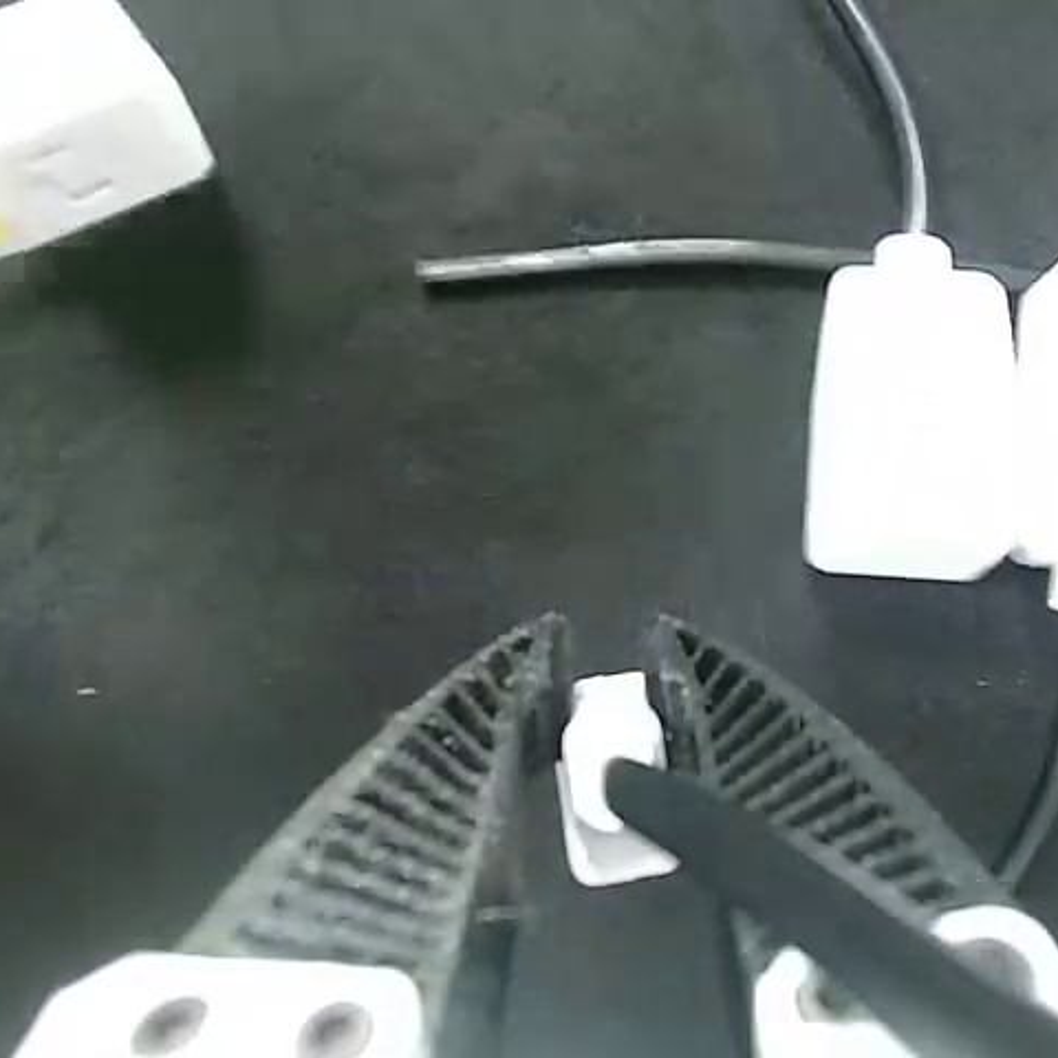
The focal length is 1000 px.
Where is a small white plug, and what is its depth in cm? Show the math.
Position in the image: (911, 395)
Edge pixels: (812, 400), (1010, 412)
Apparent span = sqrt((1010 - 812)**2 + (412 - 400)**2) = 198 px
Real span ~ 3.1 cm
Depth = focal length * real span / apparent span = 1000 * 3.1 / 198 = 15.7 cm
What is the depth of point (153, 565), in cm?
17.4
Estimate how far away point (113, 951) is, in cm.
16.1
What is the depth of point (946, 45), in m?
0.191
